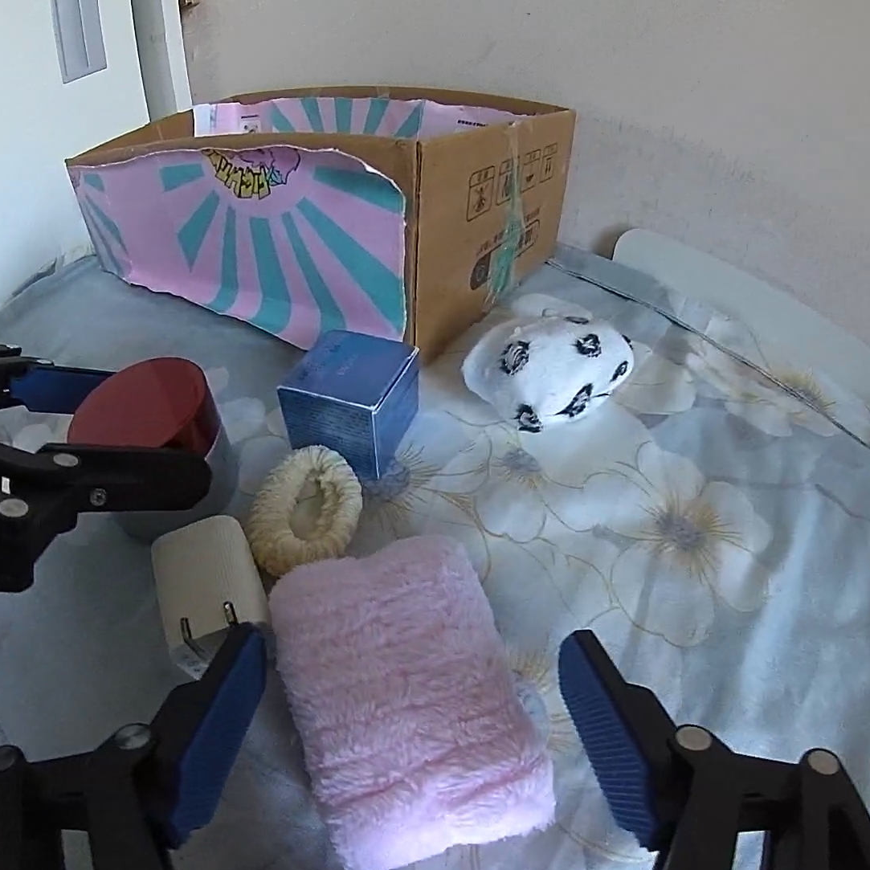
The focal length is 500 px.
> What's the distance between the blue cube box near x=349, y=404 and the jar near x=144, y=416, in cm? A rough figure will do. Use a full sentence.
Between the blue cube box near x=349, y=404 and the jar near x=144, y=416, the distance is 6cm.
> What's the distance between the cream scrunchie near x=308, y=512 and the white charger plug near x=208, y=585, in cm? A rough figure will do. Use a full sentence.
Between the cream scrunchie near x=308, y=512 and the white charger plug near x=208, y=585, the distance is 5cm.
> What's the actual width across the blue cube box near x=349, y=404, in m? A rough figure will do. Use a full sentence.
Measured across, the blue cube box near x=349, y=404 comes to 0.05m.
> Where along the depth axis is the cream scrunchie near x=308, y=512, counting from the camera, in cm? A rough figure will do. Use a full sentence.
The cream scrunchie near x=308, y=512 lies at roughly 16cm from the camera.
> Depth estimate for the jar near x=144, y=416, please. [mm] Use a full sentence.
The jar near x=144, y=416 lies at roughly 136mm from the camera.
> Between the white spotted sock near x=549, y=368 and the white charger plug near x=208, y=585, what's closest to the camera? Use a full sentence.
Out of the white spotted sock near x=549, y=368 and the white charger plug near x=208, y=585, closest to the camera is the white charger plug.
